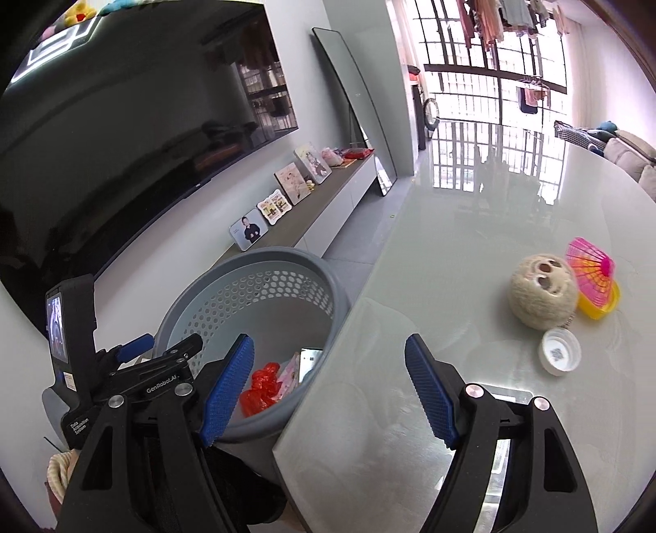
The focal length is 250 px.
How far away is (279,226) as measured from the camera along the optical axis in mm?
1112

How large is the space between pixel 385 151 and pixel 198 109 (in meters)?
1.749

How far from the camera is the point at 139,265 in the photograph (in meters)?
0.692

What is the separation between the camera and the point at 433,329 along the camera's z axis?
18.8 cm

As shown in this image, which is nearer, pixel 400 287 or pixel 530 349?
pixel 530 349

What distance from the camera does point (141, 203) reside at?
59.6cm

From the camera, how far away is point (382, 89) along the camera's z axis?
5.462ft

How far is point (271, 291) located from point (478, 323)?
1.014 ft

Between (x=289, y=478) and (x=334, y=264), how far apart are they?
1.349m

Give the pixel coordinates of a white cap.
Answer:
(560, 357)

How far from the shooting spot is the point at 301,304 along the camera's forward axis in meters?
0.395

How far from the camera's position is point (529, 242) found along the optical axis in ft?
0.750

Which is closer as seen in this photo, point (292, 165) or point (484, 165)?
point (484, 165)

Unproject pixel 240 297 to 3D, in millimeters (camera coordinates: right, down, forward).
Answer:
(-146, 29, 398)

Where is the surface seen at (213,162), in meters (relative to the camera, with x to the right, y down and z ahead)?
(-0.436, -0.445, 0.807)

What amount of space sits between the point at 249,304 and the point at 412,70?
3.390m

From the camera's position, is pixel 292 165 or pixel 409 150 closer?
pixel 292 165

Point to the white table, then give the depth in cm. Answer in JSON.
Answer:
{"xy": [472, 230], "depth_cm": 26.5}

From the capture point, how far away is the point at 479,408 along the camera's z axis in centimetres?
6.2
